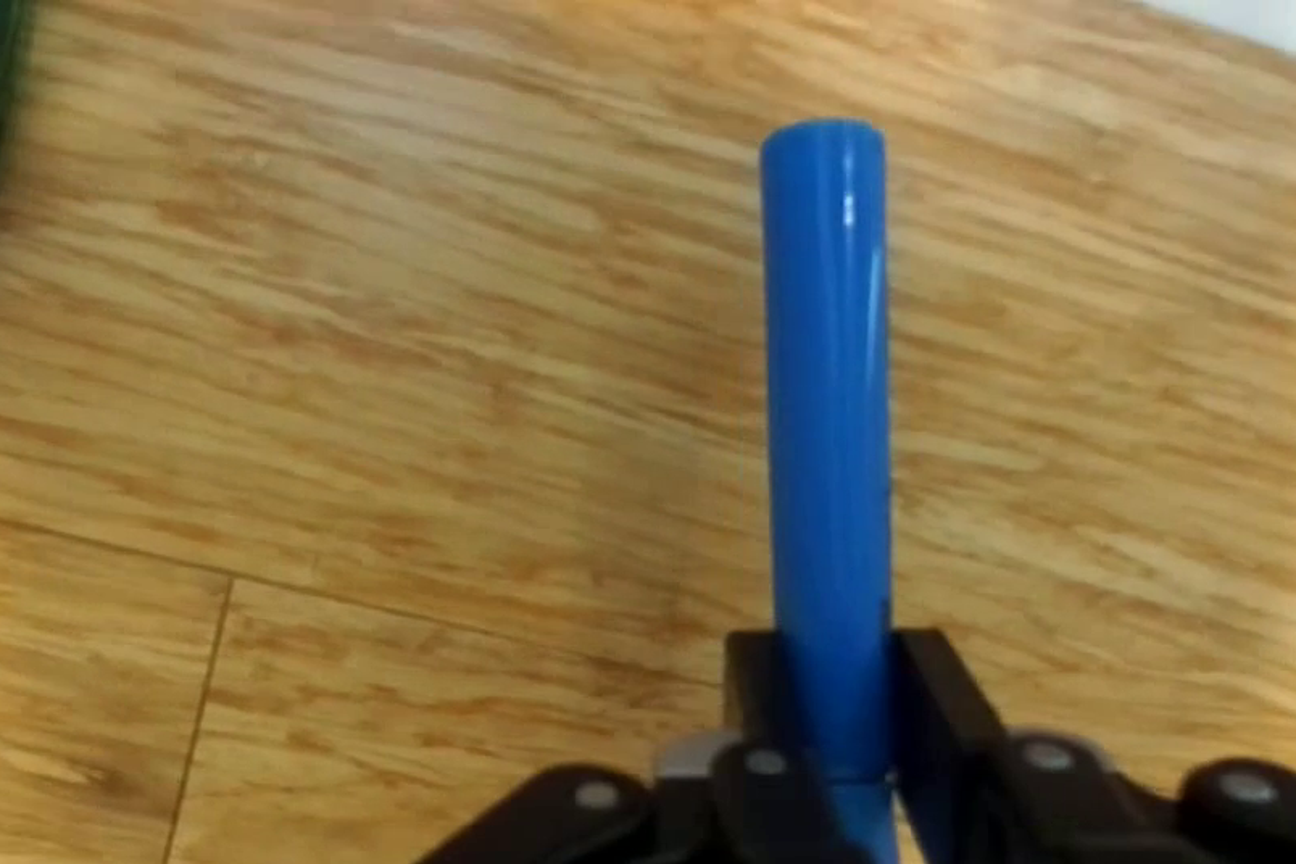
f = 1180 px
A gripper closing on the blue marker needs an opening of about 16 mm.
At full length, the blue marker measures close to 91 mm.
